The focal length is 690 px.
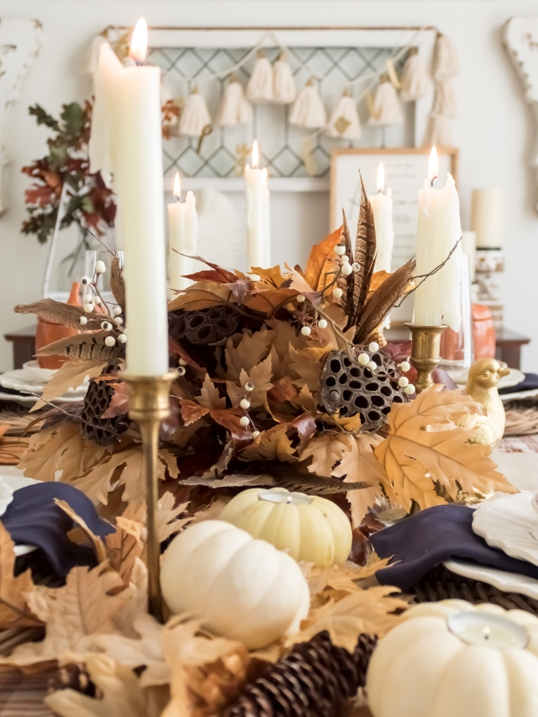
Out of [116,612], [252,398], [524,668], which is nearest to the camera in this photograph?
[524,668]

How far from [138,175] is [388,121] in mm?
2275

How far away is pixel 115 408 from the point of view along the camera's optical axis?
57 cm

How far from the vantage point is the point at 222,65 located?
249 cm

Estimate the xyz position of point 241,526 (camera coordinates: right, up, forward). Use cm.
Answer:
(-2, -12, 49)

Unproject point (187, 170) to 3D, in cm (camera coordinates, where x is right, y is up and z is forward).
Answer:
(-30, 69, 255)

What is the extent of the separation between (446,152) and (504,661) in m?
2.40

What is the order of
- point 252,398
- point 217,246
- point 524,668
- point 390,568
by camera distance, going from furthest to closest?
point 217,246 > point 252,398 > point 390,568 > point 524,668

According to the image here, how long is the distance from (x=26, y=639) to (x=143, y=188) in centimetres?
27

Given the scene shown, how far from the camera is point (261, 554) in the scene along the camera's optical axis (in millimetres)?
362

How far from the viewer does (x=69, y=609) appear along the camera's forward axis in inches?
14.9

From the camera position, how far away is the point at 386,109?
2.43 m

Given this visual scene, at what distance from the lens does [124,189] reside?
0.34 meters

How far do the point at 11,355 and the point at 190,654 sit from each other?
2.60m

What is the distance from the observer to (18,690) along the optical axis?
373 mm

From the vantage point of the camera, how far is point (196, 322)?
661 millimetres

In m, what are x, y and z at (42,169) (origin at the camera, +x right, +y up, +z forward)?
(-0.67, 0.56, 2.04)

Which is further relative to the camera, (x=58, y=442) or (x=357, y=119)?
(x=357, y=119)

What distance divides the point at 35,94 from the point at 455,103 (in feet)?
4.99

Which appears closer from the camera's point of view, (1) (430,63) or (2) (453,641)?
(2) (453,641)

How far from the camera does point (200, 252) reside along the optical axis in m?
2.39

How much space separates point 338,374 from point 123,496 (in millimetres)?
210

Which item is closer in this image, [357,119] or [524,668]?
[524,668]
